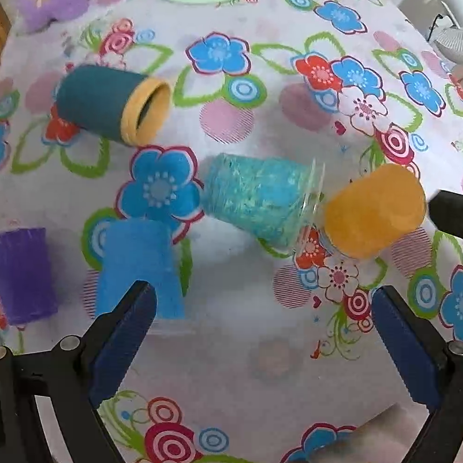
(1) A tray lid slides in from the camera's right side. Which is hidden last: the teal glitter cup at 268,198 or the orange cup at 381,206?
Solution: The teal glitter cup
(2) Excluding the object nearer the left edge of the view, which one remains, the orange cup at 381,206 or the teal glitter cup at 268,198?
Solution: The orange cup
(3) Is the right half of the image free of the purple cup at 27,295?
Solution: Yes
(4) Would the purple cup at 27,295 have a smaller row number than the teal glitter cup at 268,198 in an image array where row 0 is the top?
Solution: No
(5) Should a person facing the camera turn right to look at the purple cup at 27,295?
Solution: Yes
